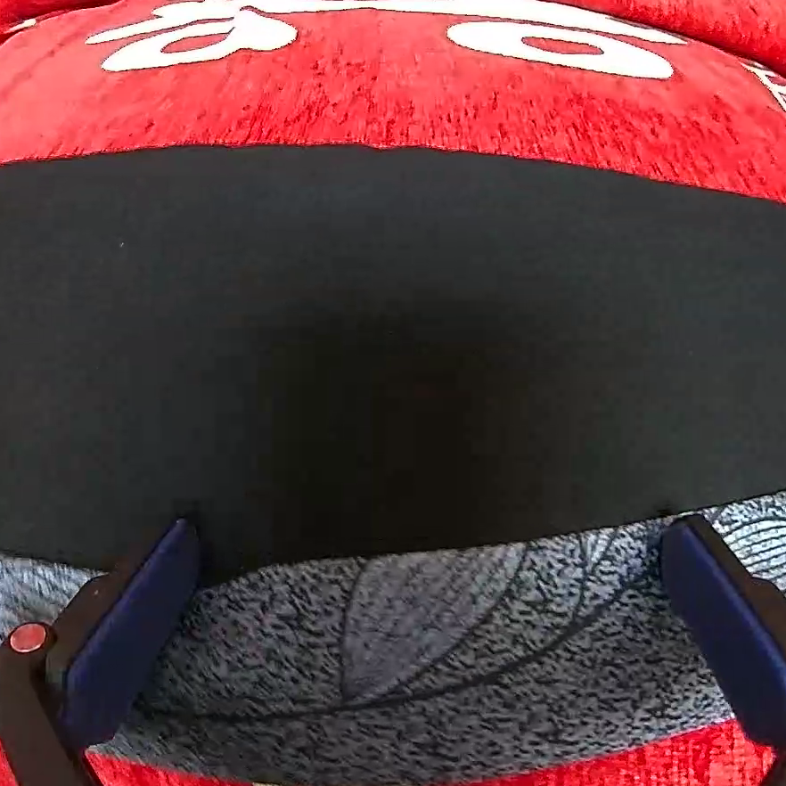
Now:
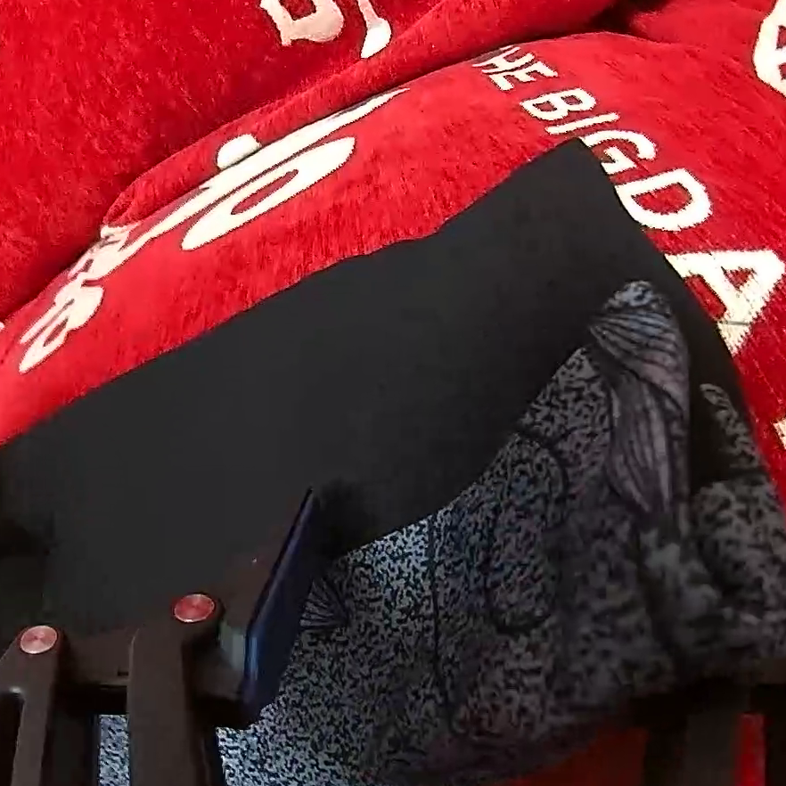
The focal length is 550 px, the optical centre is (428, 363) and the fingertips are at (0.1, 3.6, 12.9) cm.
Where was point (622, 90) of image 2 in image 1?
out of view
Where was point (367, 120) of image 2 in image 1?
[671, 51]
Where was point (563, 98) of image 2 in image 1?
out of view
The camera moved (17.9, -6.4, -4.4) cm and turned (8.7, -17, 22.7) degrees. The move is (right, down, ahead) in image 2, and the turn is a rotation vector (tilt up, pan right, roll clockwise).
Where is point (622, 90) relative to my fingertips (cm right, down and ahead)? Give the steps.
In image 1: out of view, so can't triangulate
Estimated depth ≈ 22.3 cm
Right of the camera ≈ 9.1 cm
Down from the camera ≈ -12.8 cm
From the fingertips = (right, down, depth) - fingertips = (9.1, -12.8, 22.3) - (0.1, 3.6, 12.9) = (9.0, -16.4, 9.4) cm
Between the fingers? no
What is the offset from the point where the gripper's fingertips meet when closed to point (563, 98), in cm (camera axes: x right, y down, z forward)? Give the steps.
In image 1: out of view, so can't triangulate
Estimated depth ≈ 23.5 cm
Right of the camera ≈ 6.5 cm
Down from the camera ≈ -12.6 cm
From the fingertips = (right, down, depth) - fingertips = (6.5, -12.6, 23.5) - (0.1, 3.6, 12.9) = (6.4, -16.2, 10.6) cm
Between the fingers? no
